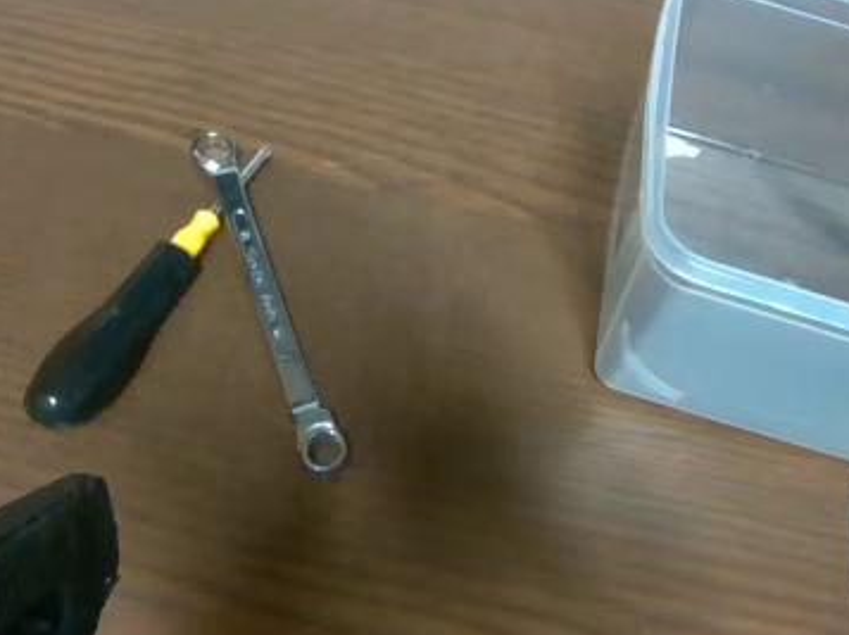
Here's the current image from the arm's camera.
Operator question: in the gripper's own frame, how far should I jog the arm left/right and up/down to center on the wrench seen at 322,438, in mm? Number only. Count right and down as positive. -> (-59, 116)
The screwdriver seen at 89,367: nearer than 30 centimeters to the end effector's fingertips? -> yes
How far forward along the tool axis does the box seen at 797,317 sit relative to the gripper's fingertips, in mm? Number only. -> 124
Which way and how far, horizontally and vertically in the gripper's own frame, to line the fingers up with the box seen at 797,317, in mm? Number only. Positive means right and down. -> (92, 53)
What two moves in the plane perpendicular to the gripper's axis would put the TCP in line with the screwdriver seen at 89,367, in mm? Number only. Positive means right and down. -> (-135, 85)
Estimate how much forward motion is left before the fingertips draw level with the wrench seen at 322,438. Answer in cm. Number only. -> 14.2
